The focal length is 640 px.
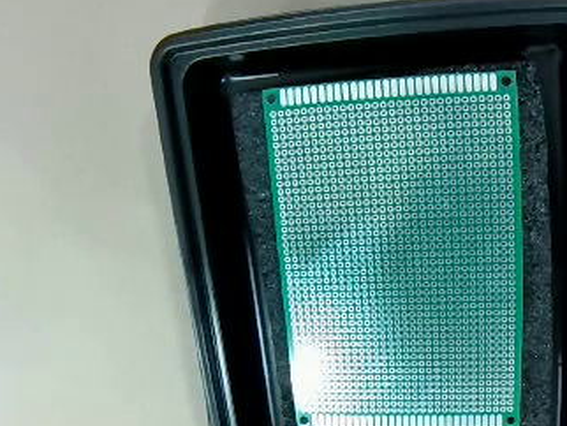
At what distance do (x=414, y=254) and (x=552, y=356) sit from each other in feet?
0.194

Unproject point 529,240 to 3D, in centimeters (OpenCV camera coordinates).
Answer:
(7.8, 0.8, 19.1)

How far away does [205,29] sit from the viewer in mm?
182

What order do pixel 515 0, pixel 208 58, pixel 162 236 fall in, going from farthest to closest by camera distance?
pixel 162 236, pixel 208 58, pixel 515 0

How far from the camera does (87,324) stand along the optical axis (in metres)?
0.251

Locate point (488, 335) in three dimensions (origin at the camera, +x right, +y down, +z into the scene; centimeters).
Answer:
(6.8, 4.0, 19.9)

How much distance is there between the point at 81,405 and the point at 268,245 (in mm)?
121

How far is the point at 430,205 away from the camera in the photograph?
0.640 feet

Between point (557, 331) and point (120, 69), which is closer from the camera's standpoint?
point (557, 331)

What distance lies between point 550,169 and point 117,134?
5.98 inches

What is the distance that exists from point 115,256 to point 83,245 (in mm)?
15

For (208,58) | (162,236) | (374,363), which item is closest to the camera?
(208,58)

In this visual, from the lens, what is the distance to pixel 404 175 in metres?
0.195

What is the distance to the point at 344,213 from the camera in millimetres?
202

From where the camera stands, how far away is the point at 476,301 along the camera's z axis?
0.648 ft

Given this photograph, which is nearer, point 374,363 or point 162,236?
point 374,363

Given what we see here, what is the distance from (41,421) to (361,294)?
16.8cm

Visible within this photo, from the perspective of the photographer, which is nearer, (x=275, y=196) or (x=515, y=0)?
(x=515, y=0)

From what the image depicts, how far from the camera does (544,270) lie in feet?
0.629

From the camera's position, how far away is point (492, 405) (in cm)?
20.3

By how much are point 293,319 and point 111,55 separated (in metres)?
0.116

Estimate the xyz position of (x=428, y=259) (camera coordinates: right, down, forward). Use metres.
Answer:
(0.046, 0.015, 0.199)

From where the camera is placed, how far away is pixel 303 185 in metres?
0.202
